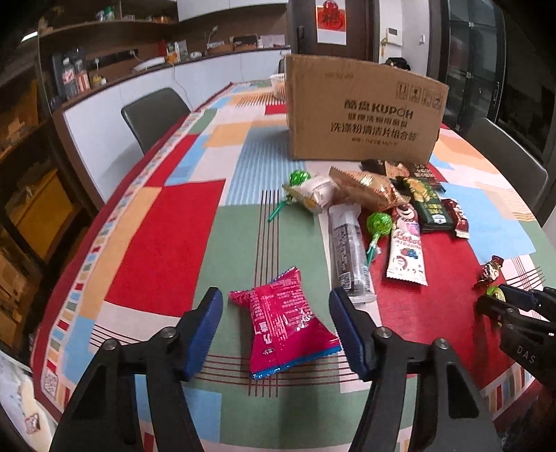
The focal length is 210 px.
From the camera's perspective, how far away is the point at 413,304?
5.68 inches

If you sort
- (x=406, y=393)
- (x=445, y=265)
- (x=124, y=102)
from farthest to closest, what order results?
(x=124, y=102)
(x=445, y=265)
(x=406, y=393)

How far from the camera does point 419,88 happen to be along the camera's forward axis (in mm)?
181

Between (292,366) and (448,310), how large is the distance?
0.468 ft

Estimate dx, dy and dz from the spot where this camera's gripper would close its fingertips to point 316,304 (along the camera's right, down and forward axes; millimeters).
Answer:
(31, 16, 24)

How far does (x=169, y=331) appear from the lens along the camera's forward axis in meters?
0.073

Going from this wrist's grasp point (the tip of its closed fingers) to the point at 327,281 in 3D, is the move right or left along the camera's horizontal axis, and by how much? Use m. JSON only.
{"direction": "right", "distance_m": 0.042}

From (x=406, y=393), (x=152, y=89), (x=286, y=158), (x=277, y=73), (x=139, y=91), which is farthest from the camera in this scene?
(x=277, y=73)

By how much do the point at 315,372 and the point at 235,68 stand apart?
2189 millimetres

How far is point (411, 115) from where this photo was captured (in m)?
0.214

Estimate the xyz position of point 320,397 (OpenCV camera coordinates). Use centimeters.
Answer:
(2.9, 10.4, 10.8)

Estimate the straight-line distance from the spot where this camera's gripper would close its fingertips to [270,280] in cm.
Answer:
4.1

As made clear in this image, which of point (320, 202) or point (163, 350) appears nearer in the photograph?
point (163, 350)

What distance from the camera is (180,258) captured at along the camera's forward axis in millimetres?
189

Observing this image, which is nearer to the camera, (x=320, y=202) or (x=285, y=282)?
(x=285, y=282)

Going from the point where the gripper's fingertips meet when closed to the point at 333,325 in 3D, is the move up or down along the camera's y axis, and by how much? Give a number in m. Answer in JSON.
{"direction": "down", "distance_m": 0.030}

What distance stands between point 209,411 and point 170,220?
19.9 cm

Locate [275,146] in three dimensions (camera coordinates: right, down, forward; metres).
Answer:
(0.000, -0.148, 0.331)

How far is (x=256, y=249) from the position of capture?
7.61 inches

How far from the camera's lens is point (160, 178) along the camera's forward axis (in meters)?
0.293

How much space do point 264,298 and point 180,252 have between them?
0.109 meters

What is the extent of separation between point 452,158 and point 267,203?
16.58 inches

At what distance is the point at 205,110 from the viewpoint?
0.524m

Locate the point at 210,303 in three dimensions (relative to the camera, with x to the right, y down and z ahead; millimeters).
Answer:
(-33, 34, 101)

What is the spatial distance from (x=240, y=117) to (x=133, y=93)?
0.903m

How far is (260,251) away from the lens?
7.52 inches
